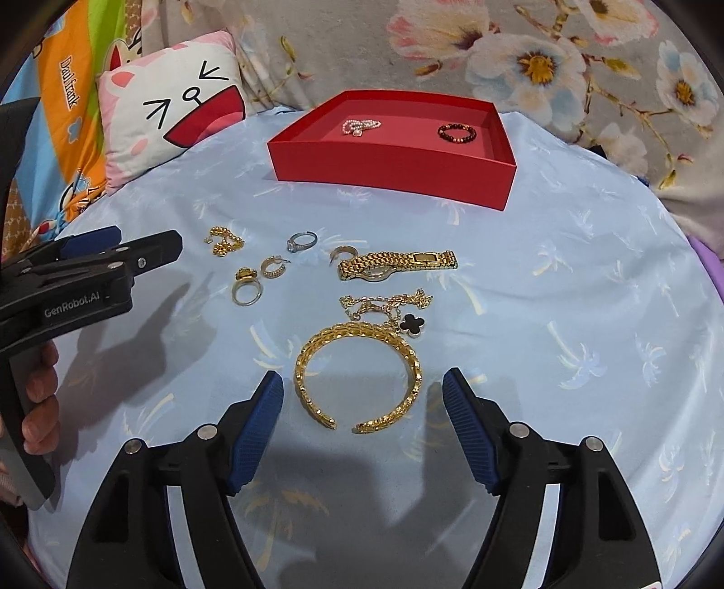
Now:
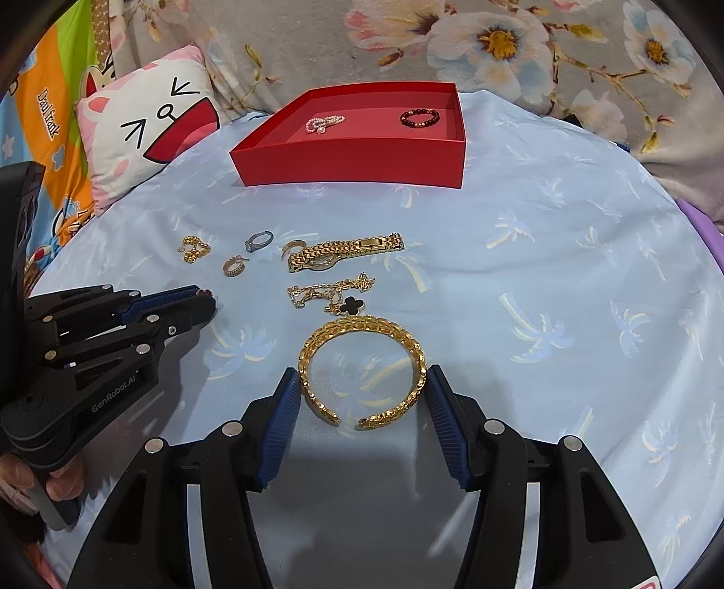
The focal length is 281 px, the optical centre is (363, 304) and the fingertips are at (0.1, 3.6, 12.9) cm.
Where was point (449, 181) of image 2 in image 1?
[493, 203]
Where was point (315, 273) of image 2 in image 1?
[368, 284]
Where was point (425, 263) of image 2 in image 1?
[477, 284]
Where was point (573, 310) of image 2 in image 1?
[606, 341]
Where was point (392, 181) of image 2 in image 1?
[436, 195]
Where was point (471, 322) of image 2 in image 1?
[521, 348]
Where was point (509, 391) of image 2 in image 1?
[556, 415]
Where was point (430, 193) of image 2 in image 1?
[474, 212]
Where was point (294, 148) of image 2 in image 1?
[331, 148]
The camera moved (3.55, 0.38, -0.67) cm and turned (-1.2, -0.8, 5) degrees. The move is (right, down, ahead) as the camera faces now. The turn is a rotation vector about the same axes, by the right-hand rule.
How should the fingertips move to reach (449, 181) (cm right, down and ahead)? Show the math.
Same point in image 1: (493, 203)
Lens distortion: too large to triangulate
Estimated depth ~ 23.0 cm
Right of the camera ~ 7.8 cm
Down from the camera ~ -11.2 cm
From the fingertips = (right, down, depth) - fingertips = (7.8, -11.2, 23.0) - (0.1, 3.6, 12.9) = (7.7, -14.8, 10.1) cm
If I closed now, would that point be between the fingertips? no
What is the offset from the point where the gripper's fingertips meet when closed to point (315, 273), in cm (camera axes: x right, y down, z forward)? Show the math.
Same point in image 1: (368, 284)
Lens distortion: small
With the camera's turn undone = (368, 284) rotated by (1.2, 0.8, -5) degrees = (370, 278)
Parallax in x = 370 - 315 = 55 px
Pixels from centre = 370 - 363 = 7 px
Depth = (focal length * move right - pixels from centre * move ahead) / parallax = (281 * 3.55 - 7 * (-0.67)) / 55 = (997.55 - (-4.69)) / 55 = 1002.24 / 55 = 18.2 cm
Right of the camera = (x - centre x) * depth / focal length = (315 - 363) * 18.2 / 281 = -3.1 cm
Down from the camera = (y - centre y) * depth / focal length = (273 - 304) * 18.2 / 281 = -2.0 cm
From the fingertips = (right, down, depth) - fingertips = (-3.1, -2.0, 18.2) - (0.1, 3.6, 12.9) = (-3.2, -5.6, 5.3) cm
If I closed now, would that point be between the fingertips? no
